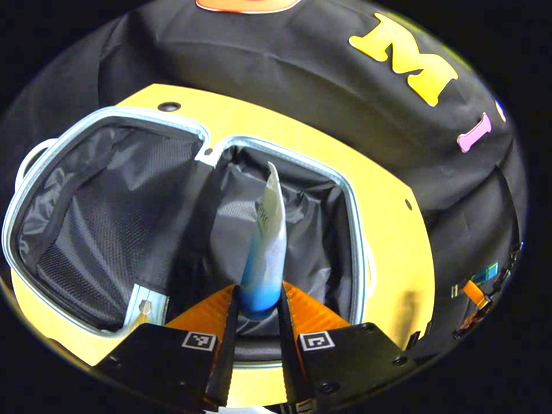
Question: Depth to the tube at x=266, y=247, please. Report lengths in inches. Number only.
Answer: 3.8

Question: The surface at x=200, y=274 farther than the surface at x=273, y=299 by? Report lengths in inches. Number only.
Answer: 2.3

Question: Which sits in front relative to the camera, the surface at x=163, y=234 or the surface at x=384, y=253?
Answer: surface at x=163, y=234

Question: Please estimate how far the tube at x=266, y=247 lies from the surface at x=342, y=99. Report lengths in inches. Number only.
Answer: 20.3

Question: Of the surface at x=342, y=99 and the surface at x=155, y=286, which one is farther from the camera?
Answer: surface at x=342, y=99

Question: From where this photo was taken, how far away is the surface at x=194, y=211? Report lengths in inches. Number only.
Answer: 6.2

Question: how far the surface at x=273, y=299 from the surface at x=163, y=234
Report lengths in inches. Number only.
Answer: 4.1

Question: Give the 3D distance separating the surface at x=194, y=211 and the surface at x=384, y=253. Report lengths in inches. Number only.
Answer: 15.8

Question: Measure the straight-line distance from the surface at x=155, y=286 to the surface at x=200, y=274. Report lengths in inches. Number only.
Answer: 2.7

